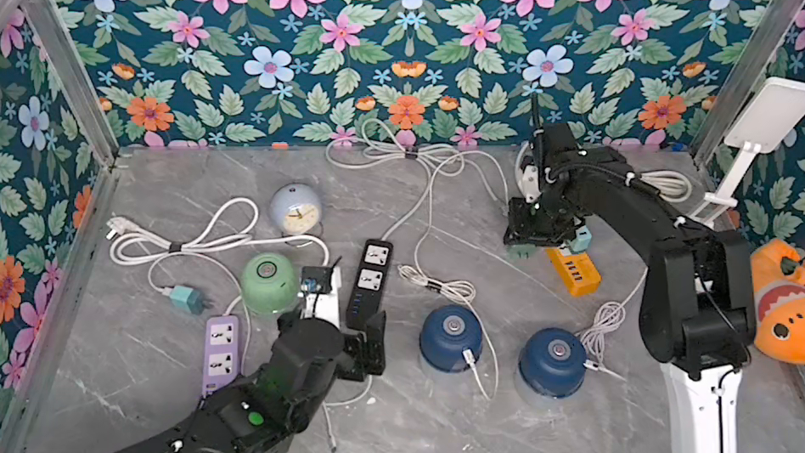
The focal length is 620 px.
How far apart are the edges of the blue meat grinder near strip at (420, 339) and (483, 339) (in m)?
0.087
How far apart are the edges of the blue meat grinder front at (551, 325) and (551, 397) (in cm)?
9.5
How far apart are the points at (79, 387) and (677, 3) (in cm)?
112.0
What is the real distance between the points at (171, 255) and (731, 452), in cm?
84.1
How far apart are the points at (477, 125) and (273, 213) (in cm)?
44.6
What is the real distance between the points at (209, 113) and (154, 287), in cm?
36.6
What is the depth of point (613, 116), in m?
1.209
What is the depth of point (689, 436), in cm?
64.1
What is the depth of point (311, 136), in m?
1.246
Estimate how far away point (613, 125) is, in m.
1.224
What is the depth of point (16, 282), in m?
0.982
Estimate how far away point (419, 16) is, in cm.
104.5
